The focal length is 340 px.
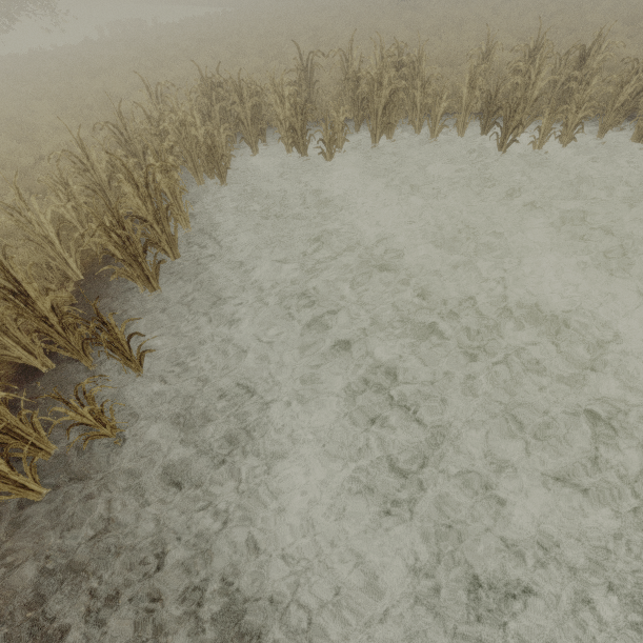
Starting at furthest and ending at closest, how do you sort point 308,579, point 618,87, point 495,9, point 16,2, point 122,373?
point 16,2, point 495,9, point 618,87, point 122,373, point 308,579

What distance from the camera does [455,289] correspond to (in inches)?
223

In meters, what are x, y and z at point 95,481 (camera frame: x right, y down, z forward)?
(-2.61, 1.85, 3.91)

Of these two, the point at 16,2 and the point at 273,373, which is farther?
the point at 16,2

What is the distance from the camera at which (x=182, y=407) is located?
447cm

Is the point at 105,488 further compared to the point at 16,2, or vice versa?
the point at 16,2

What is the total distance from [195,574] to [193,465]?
1069 millimetres

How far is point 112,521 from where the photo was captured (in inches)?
143

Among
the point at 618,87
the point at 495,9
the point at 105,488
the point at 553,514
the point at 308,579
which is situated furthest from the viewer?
the point at 495,9

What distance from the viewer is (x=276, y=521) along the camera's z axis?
3520 millimetres

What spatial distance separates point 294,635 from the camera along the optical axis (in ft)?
9.59

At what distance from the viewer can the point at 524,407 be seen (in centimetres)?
419

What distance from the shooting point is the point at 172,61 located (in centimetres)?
1693

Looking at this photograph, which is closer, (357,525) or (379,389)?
(357,525)

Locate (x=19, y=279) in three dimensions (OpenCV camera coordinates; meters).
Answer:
(-4.83, -0.67, 5.47)

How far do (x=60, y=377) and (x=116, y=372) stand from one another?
804 mm

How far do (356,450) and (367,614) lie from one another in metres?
1.47

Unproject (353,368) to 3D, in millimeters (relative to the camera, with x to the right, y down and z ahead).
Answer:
(449, 669, 4725)

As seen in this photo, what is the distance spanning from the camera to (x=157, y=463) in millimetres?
4003

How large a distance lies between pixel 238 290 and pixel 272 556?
4004 mm

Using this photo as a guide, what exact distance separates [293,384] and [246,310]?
1662 millimetres

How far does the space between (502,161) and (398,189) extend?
2.79m

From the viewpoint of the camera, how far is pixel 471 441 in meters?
3.96
